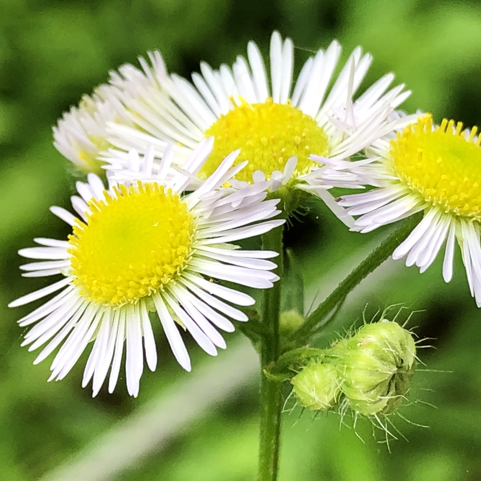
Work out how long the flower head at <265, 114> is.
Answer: about 1.8 cm
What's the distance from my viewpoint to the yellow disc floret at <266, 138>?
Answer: about 5.3 cm
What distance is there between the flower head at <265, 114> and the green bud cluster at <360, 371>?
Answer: about 1.6 cm
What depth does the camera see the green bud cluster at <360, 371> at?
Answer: about 4.8 cm
